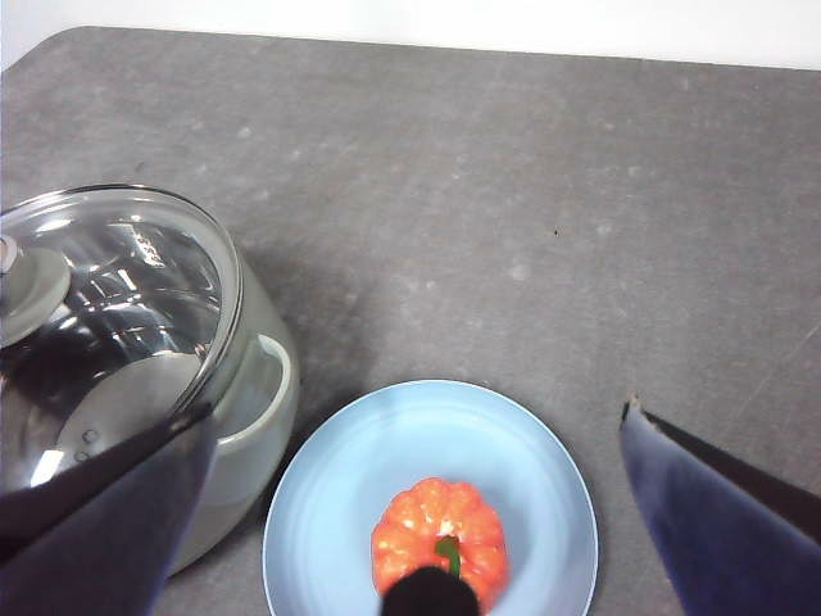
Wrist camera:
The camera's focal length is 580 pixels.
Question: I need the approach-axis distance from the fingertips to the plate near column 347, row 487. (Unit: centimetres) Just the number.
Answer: 20.5

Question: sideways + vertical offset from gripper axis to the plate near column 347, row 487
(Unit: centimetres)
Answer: 4.9 left, 18.3 down

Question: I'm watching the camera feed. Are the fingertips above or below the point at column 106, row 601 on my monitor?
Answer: above

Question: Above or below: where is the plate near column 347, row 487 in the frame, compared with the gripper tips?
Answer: below

